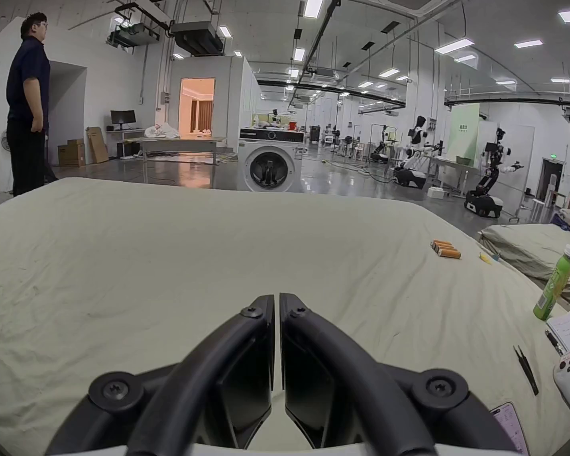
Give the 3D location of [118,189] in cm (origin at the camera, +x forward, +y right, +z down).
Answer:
(84.0, -76.0, -15.3)

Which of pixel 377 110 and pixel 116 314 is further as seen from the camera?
pixel 377 110

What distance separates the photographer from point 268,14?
5.566 meters

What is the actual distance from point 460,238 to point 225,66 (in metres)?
7.192

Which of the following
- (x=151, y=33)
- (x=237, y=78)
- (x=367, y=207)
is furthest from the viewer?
(x=237, y=78)

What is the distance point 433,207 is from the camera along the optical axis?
10.200 ft

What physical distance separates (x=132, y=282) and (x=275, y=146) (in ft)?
5.796

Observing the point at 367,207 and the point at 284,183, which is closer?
the point at 367,207

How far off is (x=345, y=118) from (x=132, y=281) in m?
8.293

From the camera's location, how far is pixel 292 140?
6.270ft

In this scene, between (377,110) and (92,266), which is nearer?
(92,266)

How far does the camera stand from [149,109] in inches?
202.15

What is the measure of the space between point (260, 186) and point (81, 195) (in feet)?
5.116

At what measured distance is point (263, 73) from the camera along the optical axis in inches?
287.75

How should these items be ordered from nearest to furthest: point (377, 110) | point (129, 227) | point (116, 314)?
1. point (116, 314)
2. point (129, 227)
3. point (377, 110)

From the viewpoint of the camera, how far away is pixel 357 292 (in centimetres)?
41.7

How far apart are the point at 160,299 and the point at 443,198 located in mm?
4785

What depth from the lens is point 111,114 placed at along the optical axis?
4004 mm

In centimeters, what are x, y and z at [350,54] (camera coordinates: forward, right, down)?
(685.9, 263.6, -672.8)

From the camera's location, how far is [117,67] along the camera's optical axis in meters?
3.826

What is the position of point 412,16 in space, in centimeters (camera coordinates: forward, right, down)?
(418.1, 413.9, -643.6)

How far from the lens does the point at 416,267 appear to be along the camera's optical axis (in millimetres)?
504

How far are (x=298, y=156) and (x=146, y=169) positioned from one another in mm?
1611
